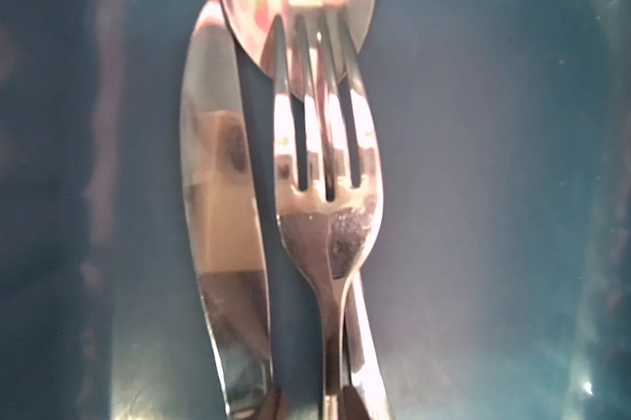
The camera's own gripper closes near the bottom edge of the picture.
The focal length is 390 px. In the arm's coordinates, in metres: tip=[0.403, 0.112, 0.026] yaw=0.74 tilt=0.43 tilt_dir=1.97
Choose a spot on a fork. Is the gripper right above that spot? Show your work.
Fork: at (327, 224)
Where the gripper would land: (303, 391)
Error right in the image: about 0.004 m
Error up in the image: about 0.042 m
Image right, in the arm's axes = (cos(yaw), sin(yaw)) = (cos(0.74), sin(0.74)) = (0.738, 0.674)
Image up, in the arm's axes = (-sin(yaw), cos(yaw)) = (-0.674, 0.738)
Move = error right * image right + error up * image up = 0.004 * (0.738, 0.674) + 0.042 * (-0.674, 0.738) = (-0.025, 0.034) m
New position = tip + move = (0.403, 0.112) + (-0.025, 0.034) = (0.378, 0.146) m
Distance to move = sqrt((-0.025)^2 + 0.034^2) = 0.042 m
Lined up (within 0.02 m)? 0.042 >= 0.02, so no
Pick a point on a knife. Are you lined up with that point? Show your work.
Knife: at (222, 215)
Where the gripper would land: (303, 391)
Error right in the image: about -0.020 m
Error up in the image: about 0.044 m
Image right, in the arm's axes = (cos(yaw), sin(yaw)) = (cos(0.74), sin(0.74)) = (0.738, 0.674)
Image up, in the arm's axes = (-sin(yaw), cos(yaw)) = (-0.674, 0.738)
Move = error right * image right + error up * image up = -0.020 * (0.738, 0.674) + 0.044 * (-0.674, 0.738) = (-0.044, 0.019) m
New position = tip + move = (0.403, 0.112) + (-0.044, 0.019) = (0.359, 0.131) m
Distance to move = sqrt((-0.044)^2 + 0.019^2) = 0.048 m
Lined up (within 0.02 m)? 0.048 >= 0.02, so no
